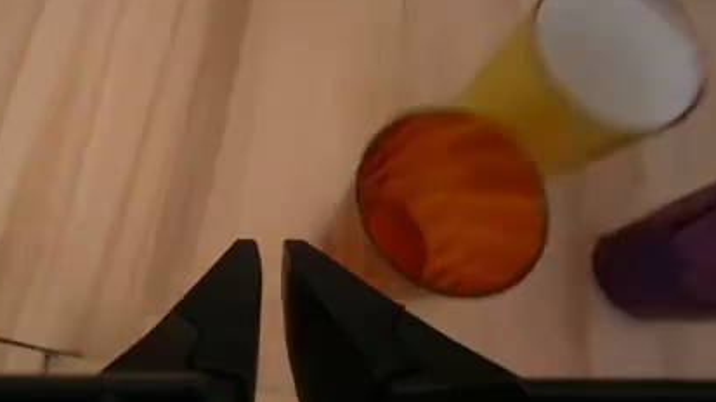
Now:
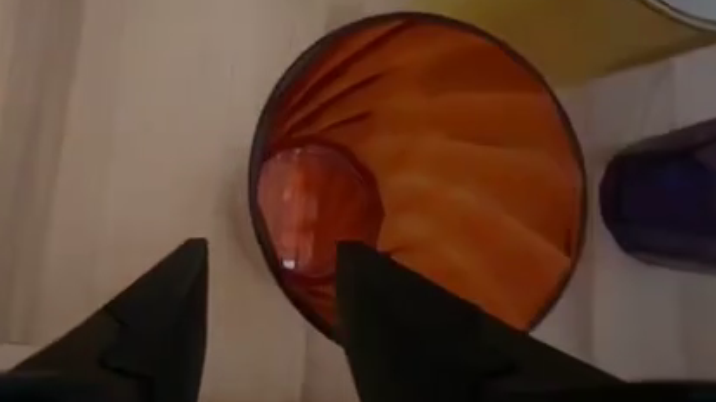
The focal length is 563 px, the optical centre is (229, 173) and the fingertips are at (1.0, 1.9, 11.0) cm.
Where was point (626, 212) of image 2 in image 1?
[614, 277]
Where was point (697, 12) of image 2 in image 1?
[627, 120]
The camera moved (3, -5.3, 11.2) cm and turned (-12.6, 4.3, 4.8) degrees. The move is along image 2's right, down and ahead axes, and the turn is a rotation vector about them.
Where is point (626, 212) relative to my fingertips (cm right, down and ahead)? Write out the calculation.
In image 1: (614, 277)
Lens distortion: small
Corrected for the turn = (614, 277) rotated by (12.6, -4.3, -4.8) degrees = (553, 121)
Shift in y = 121 − 212 = -91 px
Pixels from centre = 121 − 173 = -52 px
Depth = (focal length × move down − pixels from centre × move ahead) ÷ shift = (563 × (-5.3) − (-52) × 11.2) ÷ (-91) = (-2983.9 − (-582.4)) ÷ (-91) = -2401.5 ÷ (-91) = 26.4 cm
Right of the camera ≈ 18.9 cm
Down from the camera ≈ 1.8 cm
Offset = (right, down, depth) − fingertips = (18.9, 1.8, 26.4) − (1.0, 1.9, 11.0) = (17.9, -0.1, 15.4) cm
Is that point where the fingertips would close? no
